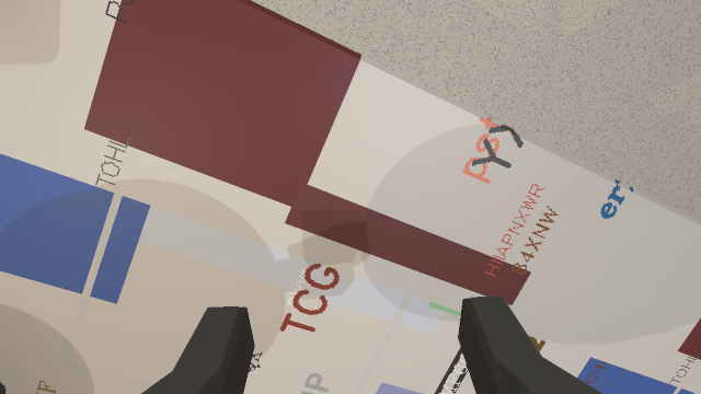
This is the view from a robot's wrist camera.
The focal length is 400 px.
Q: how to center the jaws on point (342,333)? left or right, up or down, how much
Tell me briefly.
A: Roughly 4mm left and 54mm down.
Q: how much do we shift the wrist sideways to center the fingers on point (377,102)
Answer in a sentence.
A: My estimate is 10mm right.
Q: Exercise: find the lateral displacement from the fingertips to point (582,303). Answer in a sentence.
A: I'd say 107mm right.
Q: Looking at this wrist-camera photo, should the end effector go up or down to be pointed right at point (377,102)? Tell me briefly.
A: Looks like up.
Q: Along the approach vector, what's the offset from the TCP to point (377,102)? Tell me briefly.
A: About 68mm along the axis.
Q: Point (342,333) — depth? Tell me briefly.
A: About 173mm from the camera.
